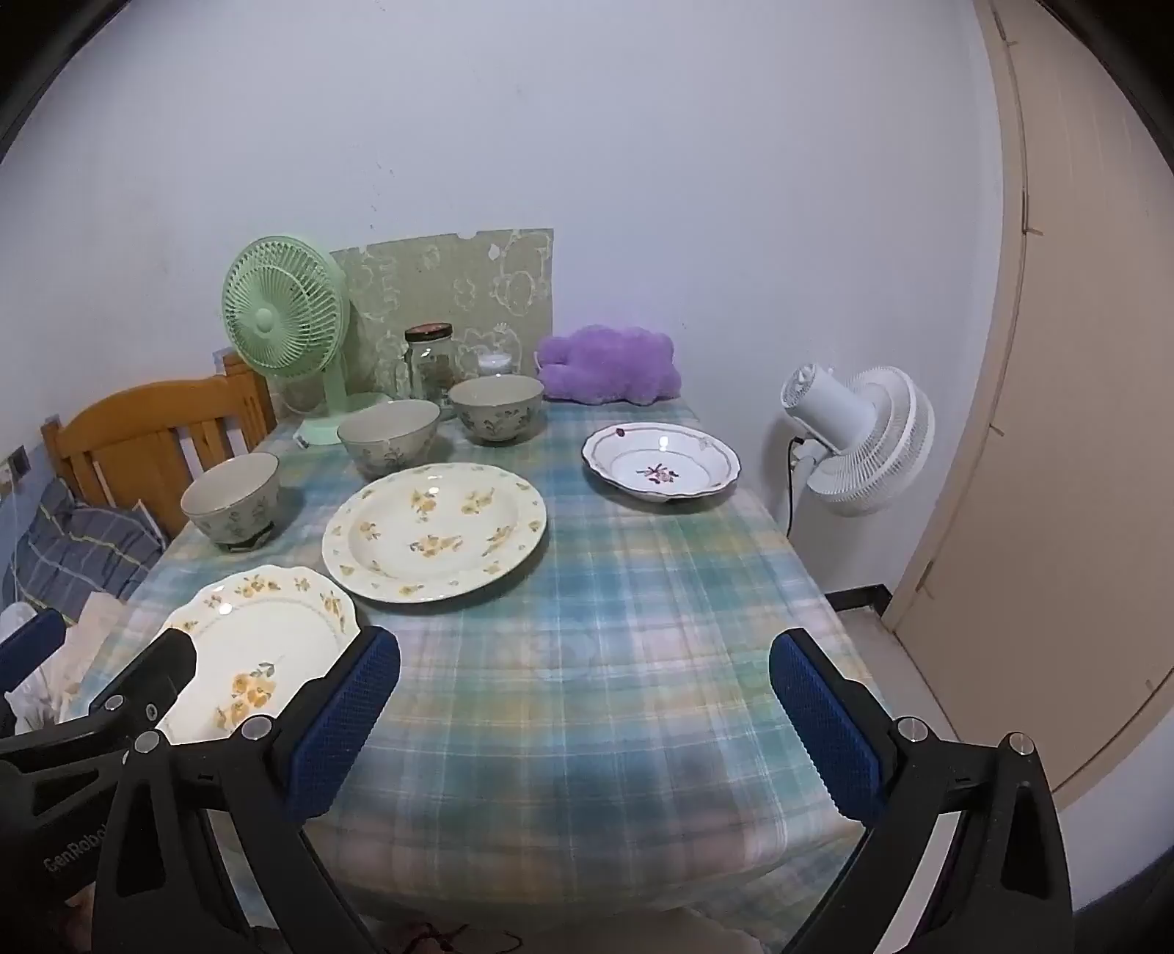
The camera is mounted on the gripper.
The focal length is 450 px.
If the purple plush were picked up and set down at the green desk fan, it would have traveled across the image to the left.
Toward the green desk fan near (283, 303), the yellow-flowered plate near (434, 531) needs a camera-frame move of 0.235 m to the left, 0.278 m up and 0.022 m forward.
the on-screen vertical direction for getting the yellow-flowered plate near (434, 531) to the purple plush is up
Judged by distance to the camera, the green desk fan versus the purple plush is closer.
